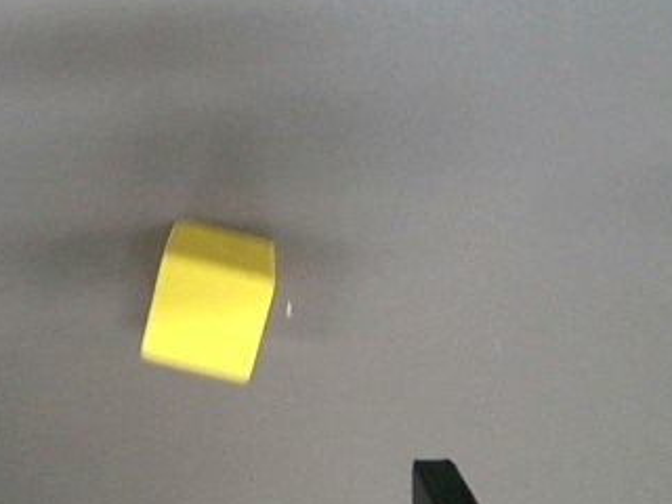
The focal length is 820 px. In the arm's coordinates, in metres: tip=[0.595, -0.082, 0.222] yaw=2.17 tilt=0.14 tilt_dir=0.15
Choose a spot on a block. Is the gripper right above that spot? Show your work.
Block: at (215, 278)
Where the gripper would land: (230, 191)
Gap right in the image ≈ -0.004 m
Gap up in the image ≈ -0.025 m
Image right, in the arm's axes = (cos(yaw), sin(yaw)) = (cos(2.17), sin(2.17)) = (-0.564, 0.826)
Image up, in the arm's axes = (-sin(yaw), cos(yaw)) = (-0.826, -0.564)
Move = gap right · image right + gap up · image up = -0.004 · (-0.564, 0.826) + (-0.025) · (-0.826, -0.564) = (0.023, 0.011) m
Goal = tip + move = (0.595, -0.082) + (0.023, 0.011) = (0.618, -0.071) m
Length of the move = √(0.023² + 0.011²) = 0.025 m
Lined up (within 0.02 m)? 0.025 ≥ 0.02, so no
